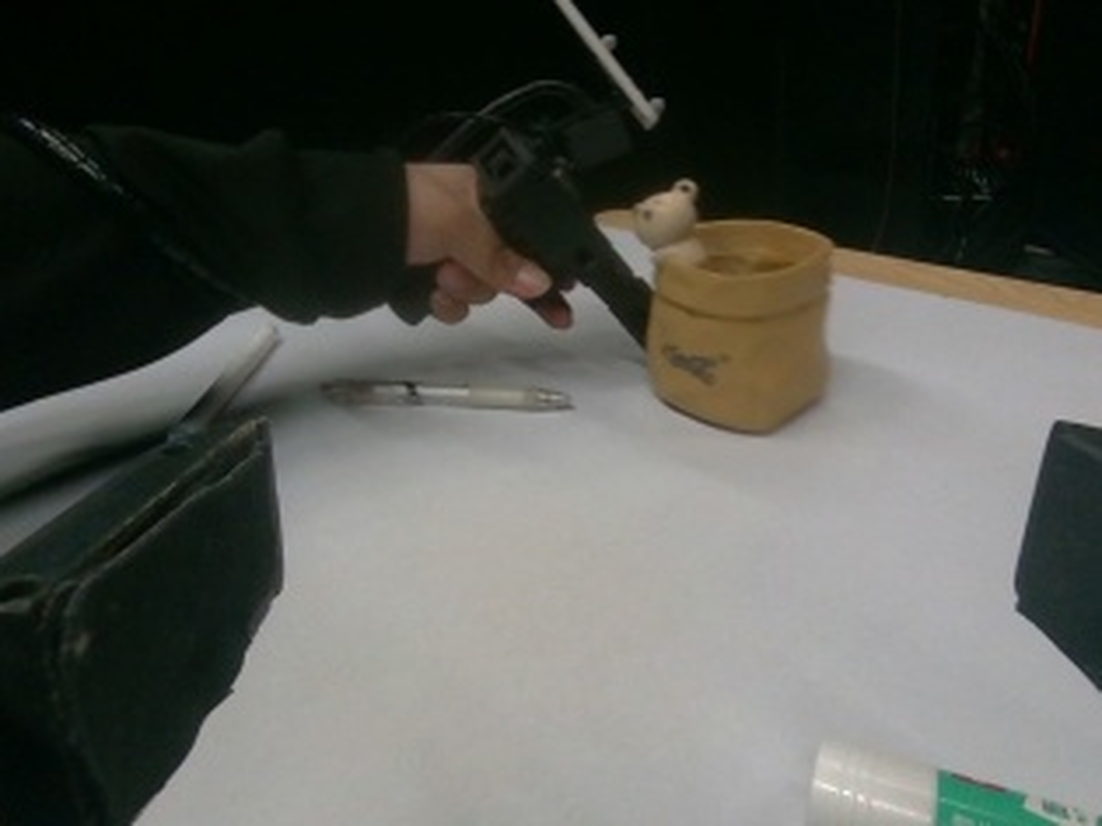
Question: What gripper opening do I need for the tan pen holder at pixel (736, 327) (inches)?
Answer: roughly 3.0 in

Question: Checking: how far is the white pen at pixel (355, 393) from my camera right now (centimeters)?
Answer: Close to 42.2 cm.

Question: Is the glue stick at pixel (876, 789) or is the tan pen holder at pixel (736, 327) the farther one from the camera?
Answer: It's the tan pen holder.

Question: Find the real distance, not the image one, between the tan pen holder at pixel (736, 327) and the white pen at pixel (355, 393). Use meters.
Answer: About 0.216 m.

